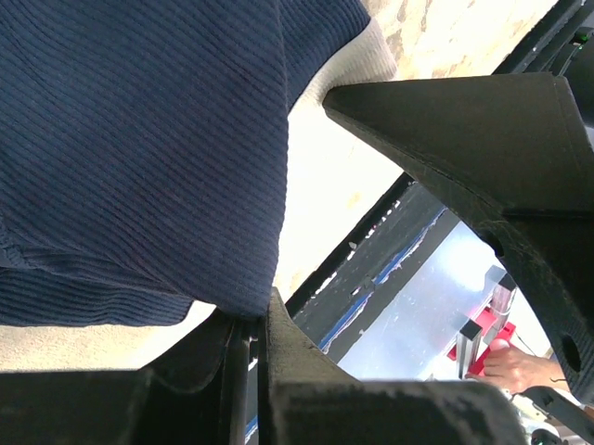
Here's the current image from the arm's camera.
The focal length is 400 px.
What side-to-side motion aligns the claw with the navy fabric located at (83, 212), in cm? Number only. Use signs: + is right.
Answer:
-3.9
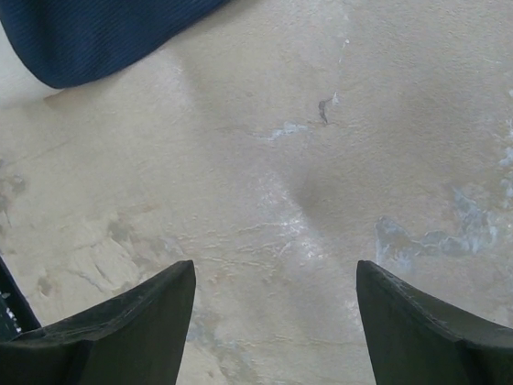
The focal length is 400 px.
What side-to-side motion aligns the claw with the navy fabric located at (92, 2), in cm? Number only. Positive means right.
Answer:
-9.9
